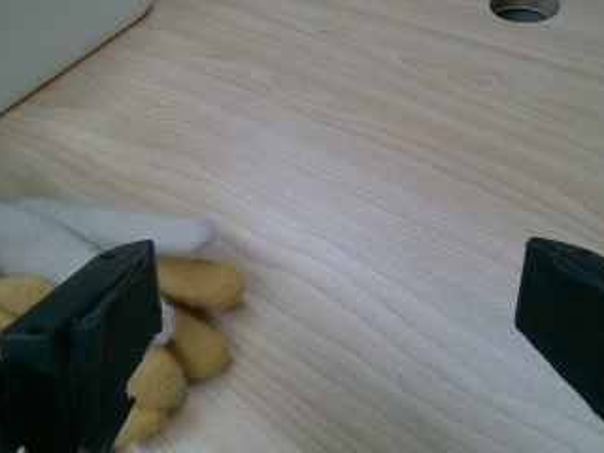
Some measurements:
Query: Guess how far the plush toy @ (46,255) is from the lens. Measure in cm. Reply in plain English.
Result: The plush toy @ (46,255) sits 18.6cm from the camera.
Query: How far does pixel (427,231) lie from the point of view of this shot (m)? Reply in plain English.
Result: Looking through the camera, pixel (427,231) is about 0.218m away.
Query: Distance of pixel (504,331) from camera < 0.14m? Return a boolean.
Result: false
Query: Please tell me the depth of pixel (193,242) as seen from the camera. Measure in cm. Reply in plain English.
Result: Relative to the camera, pixel (193,242) sits at a depth of 18.4cm.
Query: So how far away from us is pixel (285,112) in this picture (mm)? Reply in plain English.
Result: In camera coordinates, pixel (285,112) has a depth of 284mm.
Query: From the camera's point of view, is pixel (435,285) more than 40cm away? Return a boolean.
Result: false
